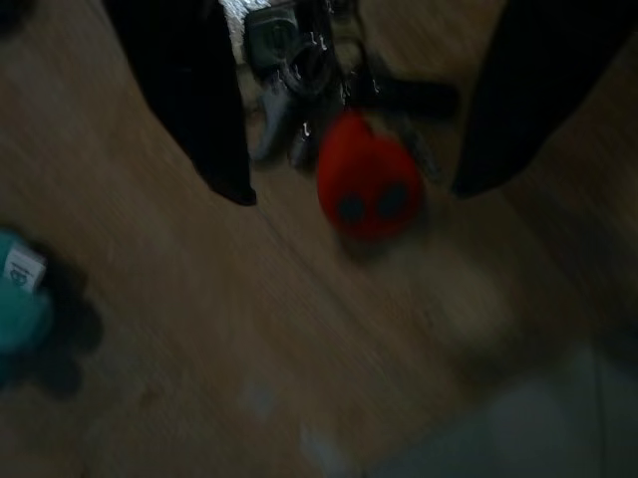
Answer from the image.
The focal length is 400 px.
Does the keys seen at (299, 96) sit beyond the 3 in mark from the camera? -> yes
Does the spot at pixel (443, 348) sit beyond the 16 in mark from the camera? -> no
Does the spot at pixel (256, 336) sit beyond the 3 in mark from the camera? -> yes
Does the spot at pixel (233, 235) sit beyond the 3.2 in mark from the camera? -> yes
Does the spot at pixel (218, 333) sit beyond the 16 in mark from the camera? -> no
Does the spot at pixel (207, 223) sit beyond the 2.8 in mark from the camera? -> yes
